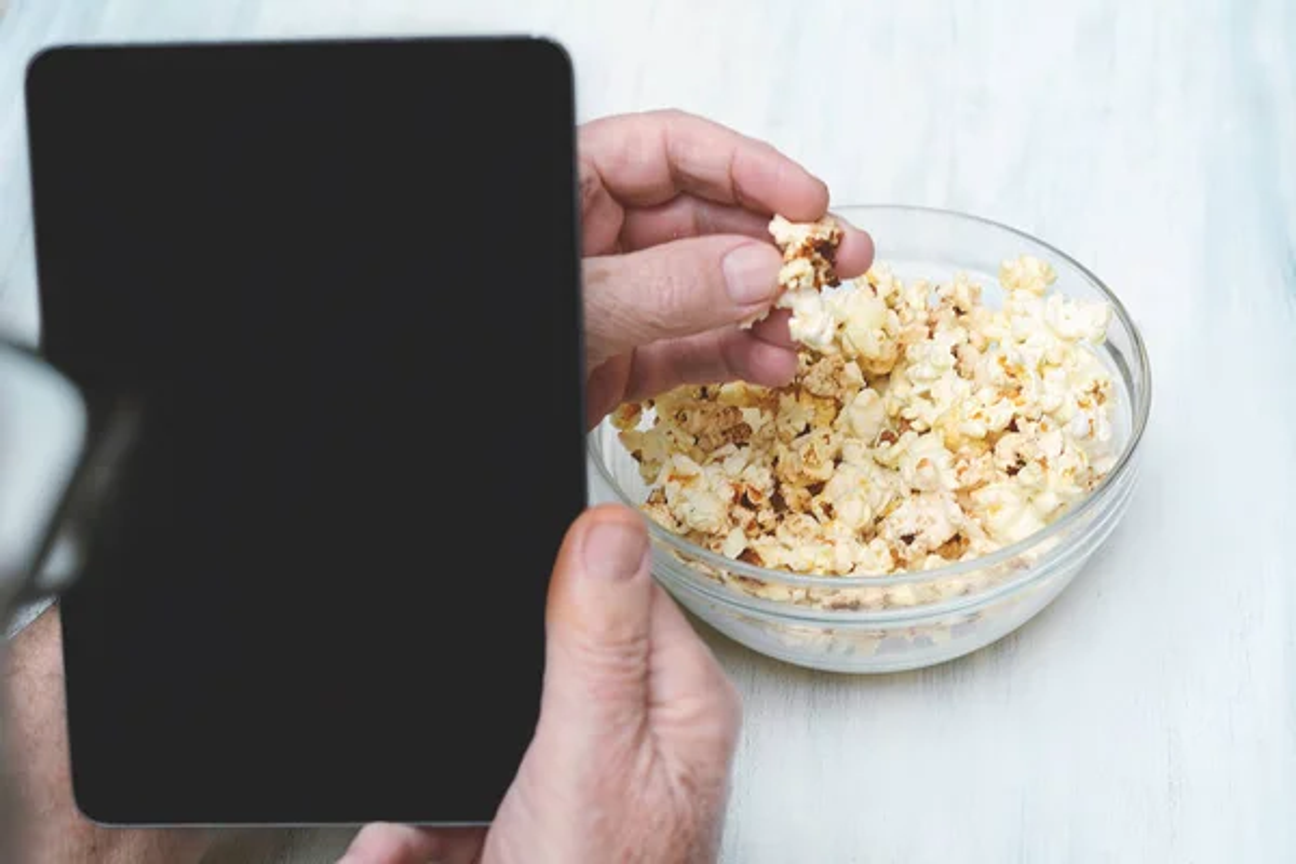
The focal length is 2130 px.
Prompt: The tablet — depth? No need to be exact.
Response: 0.60 m

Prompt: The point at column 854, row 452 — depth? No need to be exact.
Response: 0.73 m

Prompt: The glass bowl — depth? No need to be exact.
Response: 0.69 m

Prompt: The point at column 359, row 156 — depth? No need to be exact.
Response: 0.59 m

